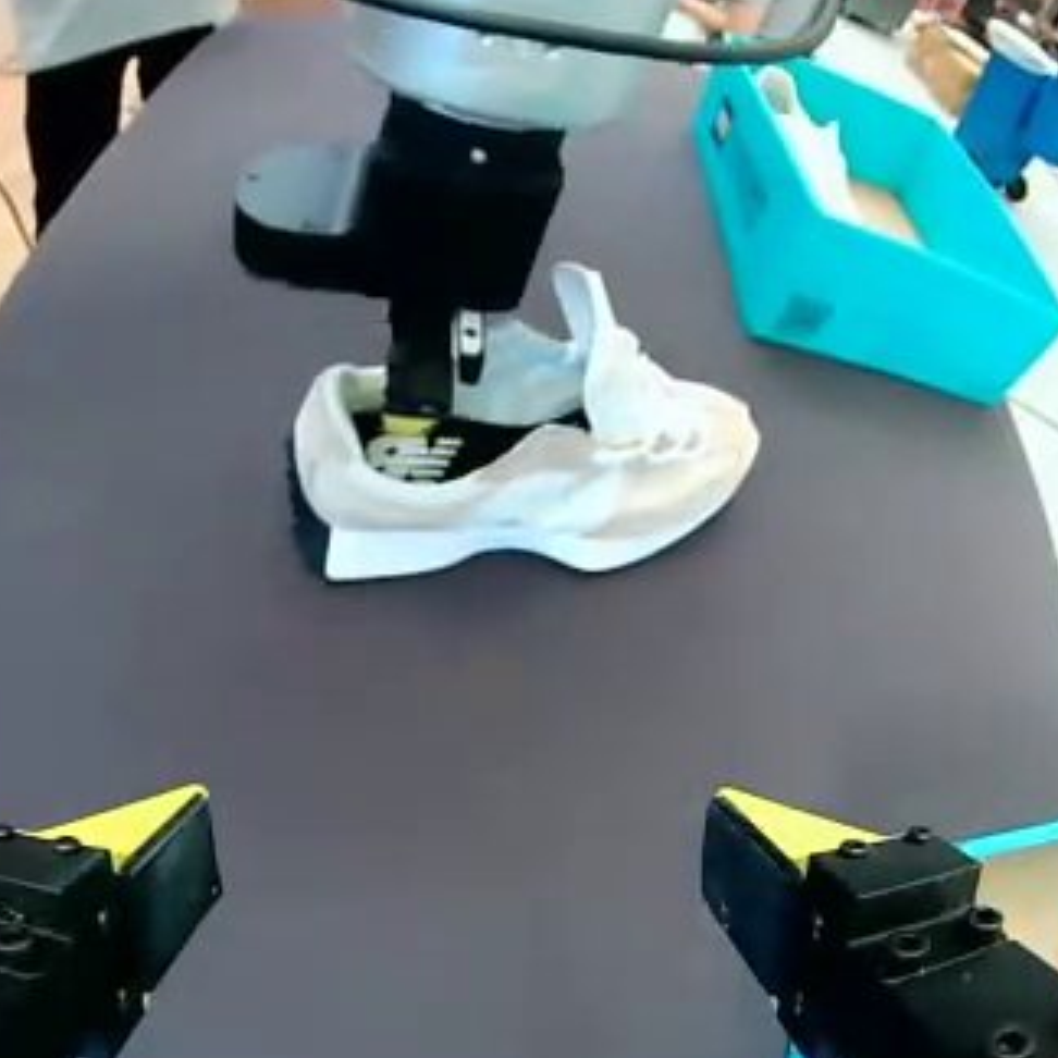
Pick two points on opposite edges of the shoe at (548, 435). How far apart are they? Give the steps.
Actual size ≈ 22.4 cm
Edges: (320, 539), (674, 379)
Size in pixels = √((674 − 320)² + (539 − 379)²) = 388 px
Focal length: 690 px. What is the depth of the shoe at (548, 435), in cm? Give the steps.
Distance = focal length × actual size / size in pixels = 690 × 22.4 / 388 = 39.8 cm
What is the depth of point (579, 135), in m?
0.641
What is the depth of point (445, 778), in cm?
35.5
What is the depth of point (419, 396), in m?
0.246
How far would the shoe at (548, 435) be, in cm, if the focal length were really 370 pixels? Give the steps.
Distance = focal length × actual size / size in pixels = 370 × 22.4 / 388 = 21.4 cm
